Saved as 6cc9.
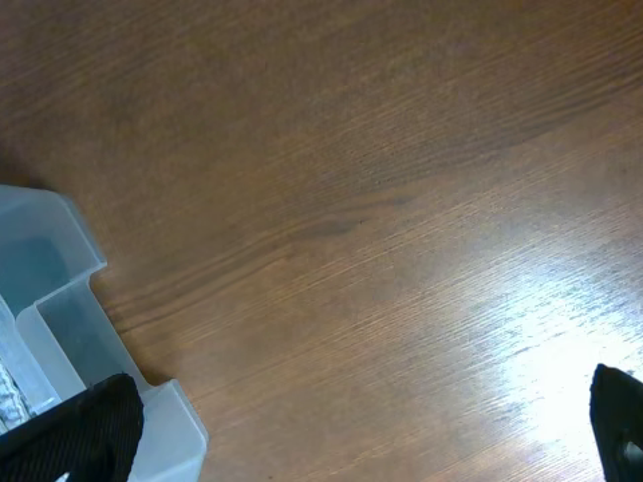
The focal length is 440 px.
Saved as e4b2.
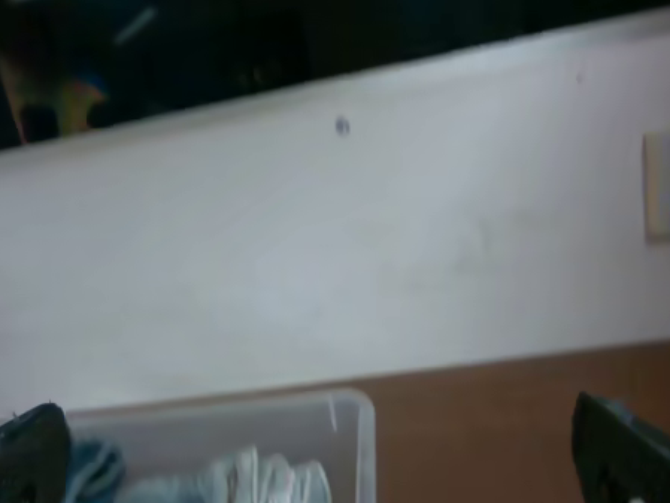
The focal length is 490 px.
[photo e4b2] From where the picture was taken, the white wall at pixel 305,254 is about 24.7 inches away.
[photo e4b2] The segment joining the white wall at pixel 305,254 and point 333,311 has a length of 3.3 inches.
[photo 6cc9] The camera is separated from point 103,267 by 13.2 inches.
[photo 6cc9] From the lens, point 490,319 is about 13.3 inches away.
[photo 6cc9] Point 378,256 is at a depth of 13.1 inches.
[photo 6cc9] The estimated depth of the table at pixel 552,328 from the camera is 13.3 inches.
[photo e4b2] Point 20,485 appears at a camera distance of 2.9 inches.
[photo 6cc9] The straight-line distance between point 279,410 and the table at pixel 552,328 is 9.0 inches.
